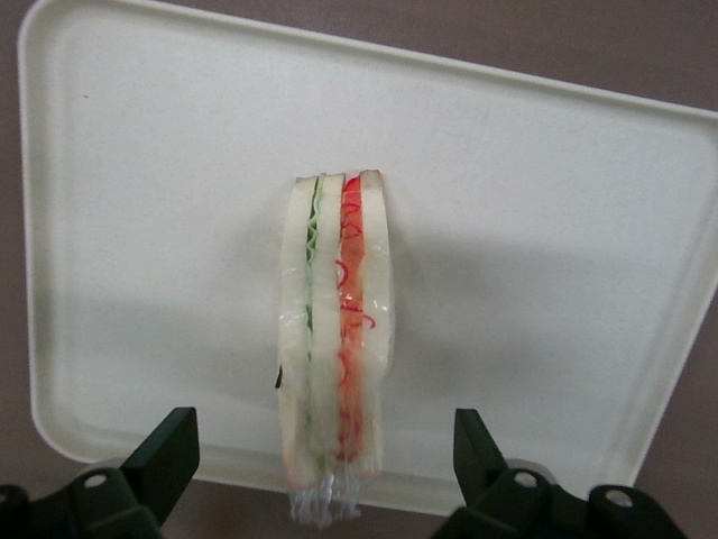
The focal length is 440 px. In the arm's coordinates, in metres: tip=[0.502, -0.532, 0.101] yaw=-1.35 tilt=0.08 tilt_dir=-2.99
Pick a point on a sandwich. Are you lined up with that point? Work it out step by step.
Sandwich: at (336, 337)
Going straight down, the gripper lands at: (333, 388)
Error right in the picture: about 0.002 m
Error up in the picture: about 0.021 m
Picture right, in the arm's axes = (cos(yaw), sin(yaw)) = (cos(-1.35), sin(-1.35)) = (0.219, -0.976)
Picture up, in the arm's axes = (-sin(yaw), cos(yaw)) = (0.976, 0.219)
Move = error right * picture right + error up * picture up = 0.002 * (0.219, -0.976) + 0.021 * (0.976, 0.219) = (0.021, 0.003) m
New position = tip + move = (0.502, -0.532) + (0.021, 0.003) = (0.523, -0.529) m
Distance to move = sqrt(0.021^2 + 0.003^2) = 0.021 m
Lined up (within 0.02 m)? 0.021 >= 0.02, so no
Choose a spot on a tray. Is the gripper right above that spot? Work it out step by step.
Tray: at (539, 225)
Going straight down, the gripper lands at: (333, 388)
Error right in the picture: about 0.111 m
Error up in the picture: about 0.057 m
Picture right, in the arm's axes = (cos(yaw), sin(yaw)) = (cos(-1.35), sin(-1.35)) = (0.219, -0.976)
Picture up, in the arm's axes = (-sin(yaw), cos(yaw)) = (0.976, 0.219)
Move = error right * picture right + error up * picture up = 0.111 * (0.219, -0.976) + 0.057 * (0.976, 0.219) = (0.080, -0.096) m
New position = tip + move = (0.502, -0.532) + (0.080, -0.096) = (0.582, -0.628) m
Distance to move = sqrt(0.080^2 + (-0.096)^2) = 0.125 m
Lined up (within 0.02 m)? 0.125 >= 0.02, so no
